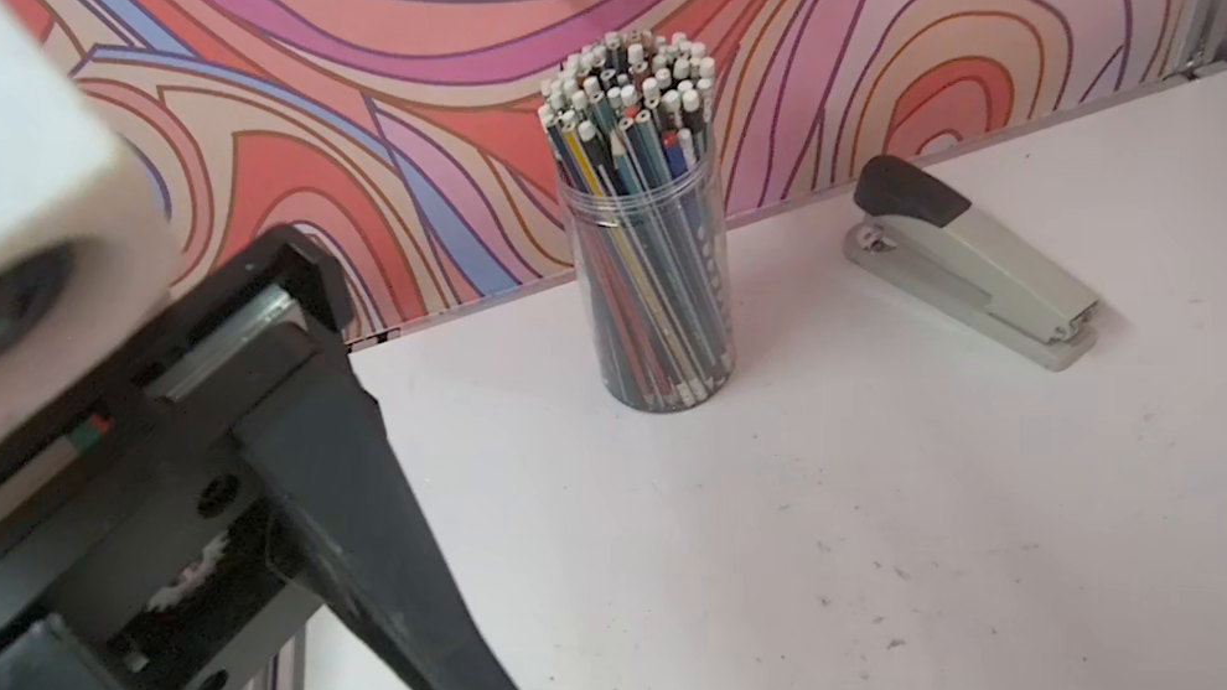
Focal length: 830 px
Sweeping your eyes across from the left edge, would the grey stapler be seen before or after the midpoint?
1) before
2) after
2

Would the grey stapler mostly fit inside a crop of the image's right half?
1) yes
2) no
1

